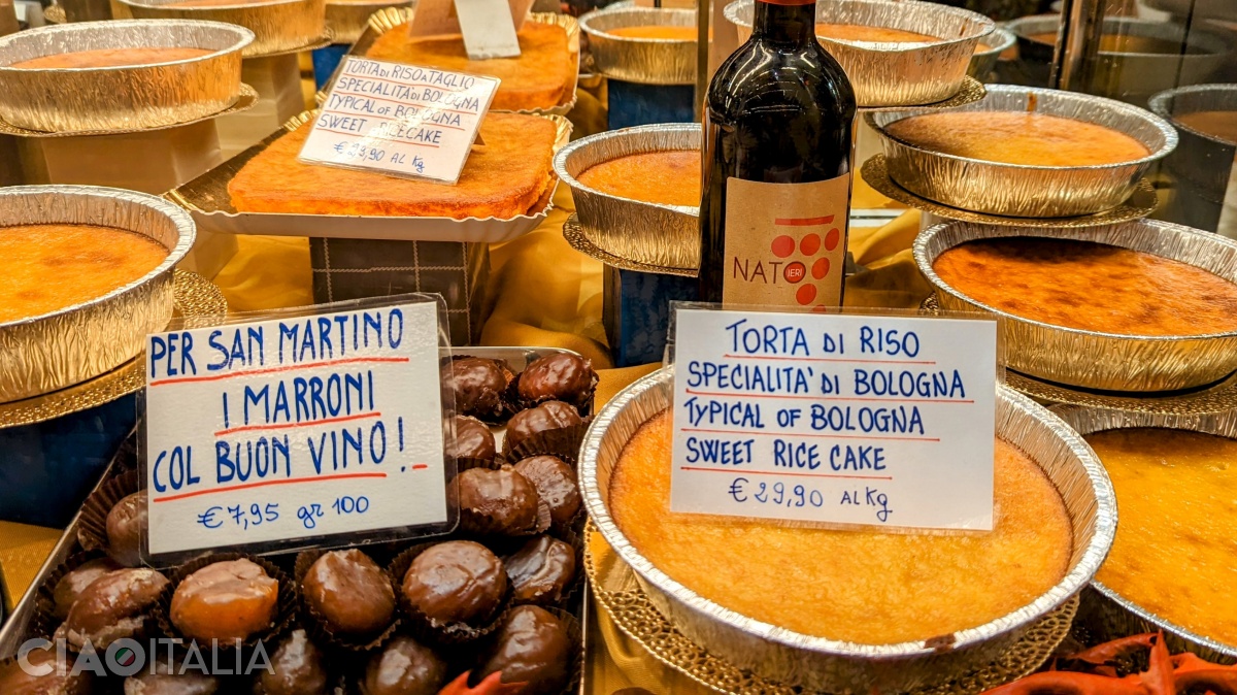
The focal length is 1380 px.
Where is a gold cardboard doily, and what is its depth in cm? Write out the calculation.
Location: (736, 681)
Endpoints: (599, 602), (1037, 665)
Size in pixels = sqrt((1037 - 599)^2 + (665 - 602)^2) = 443 px
Real size: about 17.5 cm
Distance from the camera = focal length * real size / size in pixels = 1380 * 17.5 / 443 = 54.5 cm
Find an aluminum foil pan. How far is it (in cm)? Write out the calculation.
Location: (835, 653)
Endpoints: (620, 557), (1099, 564)
Size in pixels = sqrt((1099 - 620)^2 + (564 - 557)^2) = 479 px
Real size: about 18.3 cm
Distance from the camera = focal length * real size / size in pixels = 1380 * 18.3 / 479 = 52.7 cm
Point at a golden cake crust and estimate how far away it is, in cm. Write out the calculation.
Location: (847, 560)
Endpoints: (625, 534), (1063, 575)
Size in pixels = sqrt((1063 - 625)^2 + (575 - 534)^2) = 440 px
Real size: about 18.1 cm
Distance from the camera = focal length * real size / size in pixels = 1380 * 18.1 / 440 = 56.8 cm
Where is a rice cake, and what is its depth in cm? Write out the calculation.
Location: (381, 194)
Endpoints: (228, 192), (549, 167)
Size in pixels = sqrt((549 - 228)^2 + (192 - 167)^2) = 322 px
Real size: about 20.8 cm
Distance from the camera = focal length * real size / size in pixels = 1380 * 20.8 / 322 = 89.1 cm
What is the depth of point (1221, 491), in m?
0.738
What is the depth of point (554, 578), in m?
0.643
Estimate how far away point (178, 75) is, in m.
0.977
